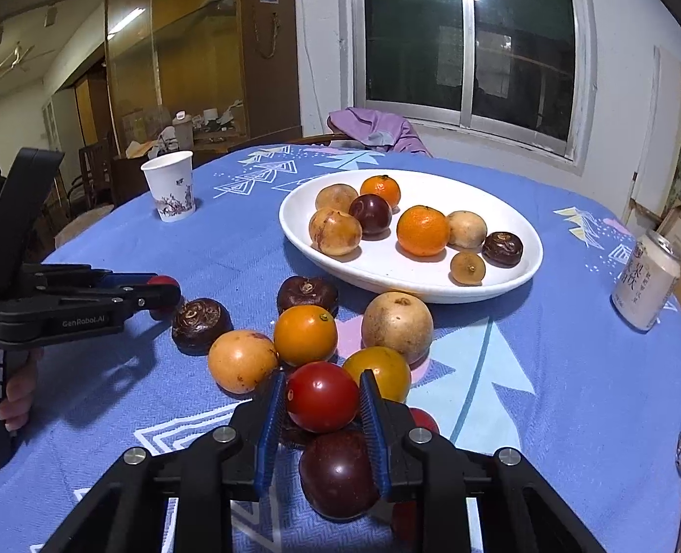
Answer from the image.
[request] Find the depth of point (504, 463). Measure in inches. Leave out the unit.
[reply] 2.3
[request] Estimate the camera's range to point (334, 415). Measure in inches. Leave out the unit.
[reply] 4.4
[request] 90 inches — is point (335, 135) closer than that to the camera? (Y/N)
[reply] Y.
[request] Camera-to-point (371, 402) range, in inches? Leave out the unit.
[reply] 3.7
[request] depth of point (196, 345)
Measure in inches. Leave out the unit.
[reply] 7.0
